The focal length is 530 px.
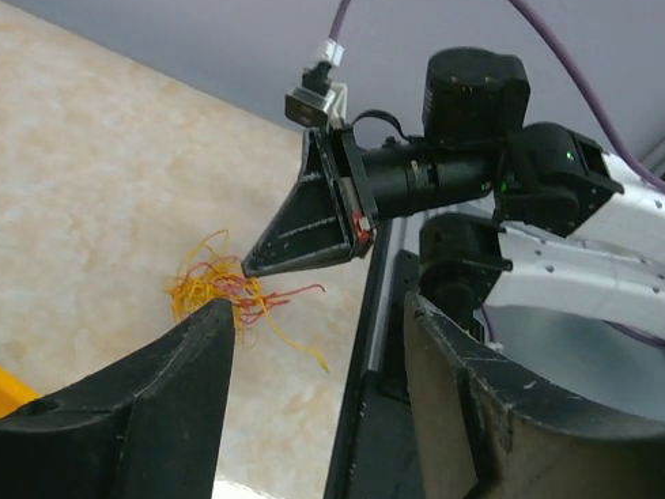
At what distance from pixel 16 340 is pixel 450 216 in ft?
1.288

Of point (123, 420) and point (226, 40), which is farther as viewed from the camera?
point (226, 40)

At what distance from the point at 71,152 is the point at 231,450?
35.9 centimetres

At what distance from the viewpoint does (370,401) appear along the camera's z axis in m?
0.511

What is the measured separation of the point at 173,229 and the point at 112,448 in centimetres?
50.9

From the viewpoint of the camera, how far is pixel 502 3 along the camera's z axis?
629mm

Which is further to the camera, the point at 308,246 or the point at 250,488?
the point at 250,488

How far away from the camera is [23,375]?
40.6 centimetres

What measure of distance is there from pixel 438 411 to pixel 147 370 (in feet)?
0.185

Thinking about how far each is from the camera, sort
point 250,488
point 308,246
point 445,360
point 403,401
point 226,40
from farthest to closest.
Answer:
point 226,40 > point 403,401 > point 250,488 > point 308,246 > point 445,360

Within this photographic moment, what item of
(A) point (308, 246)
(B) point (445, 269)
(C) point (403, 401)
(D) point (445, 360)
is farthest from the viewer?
(C) point (403, 401)

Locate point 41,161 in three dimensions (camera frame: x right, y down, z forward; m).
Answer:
(-0.304, -0.092, 0.539)

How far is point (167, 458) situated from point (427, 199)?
0.349 meters

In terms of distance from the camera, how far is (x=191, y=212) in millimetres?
574

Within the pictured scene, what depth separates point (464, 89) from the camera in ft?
1.161

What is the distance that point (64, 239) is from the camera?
19.39 inches

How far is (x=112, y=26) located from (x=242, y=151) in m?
0.288

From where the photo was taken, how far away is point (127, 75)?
677 millimetres

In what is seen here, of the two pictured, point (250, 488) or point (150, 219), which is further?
point (150, 219)

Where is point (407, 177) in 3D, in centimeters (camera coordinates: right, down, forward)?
(5.6, -5.4, 40.2)

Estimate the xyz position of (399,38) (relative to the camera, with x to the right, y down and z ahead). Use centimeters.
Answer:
(8.5, -27.1, 68.0)

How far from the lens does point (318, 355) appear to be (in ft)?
1.722

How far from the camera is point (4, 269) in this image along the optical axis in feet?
1.484
